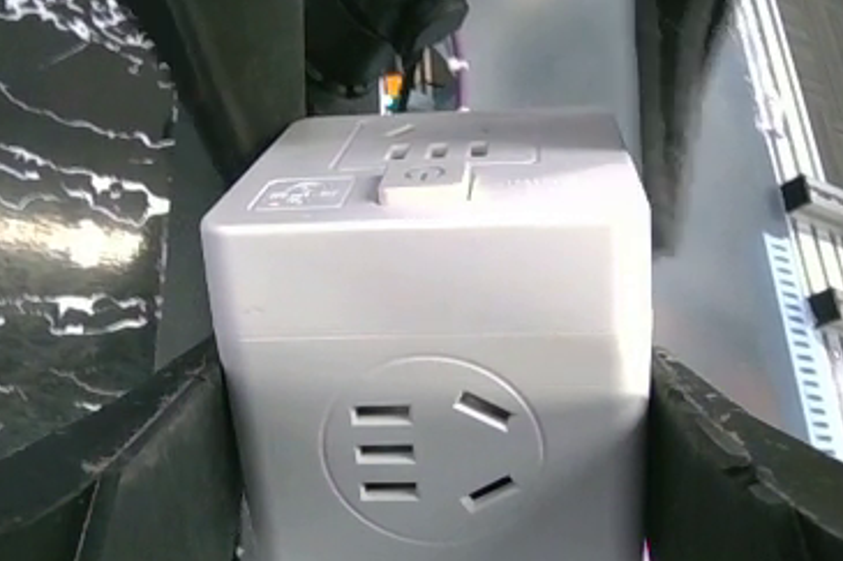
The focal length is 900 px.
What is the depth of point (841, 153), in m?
2.708
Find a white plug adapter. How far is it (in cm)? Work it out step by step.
Position in the image: (430, 282)
Edges: (219, 352), (649, 346)
Apparent size = √((649 − 219)² + (352 − 346)²) = 430 px
Real size ≈ 5.7 cm
Distance = focal length × real size ÷ apparent size = 900 × 5.7 ÷ 430 = 11.9 cm
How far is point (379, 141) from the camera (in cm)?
14.3
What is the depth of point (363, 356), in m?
0.118
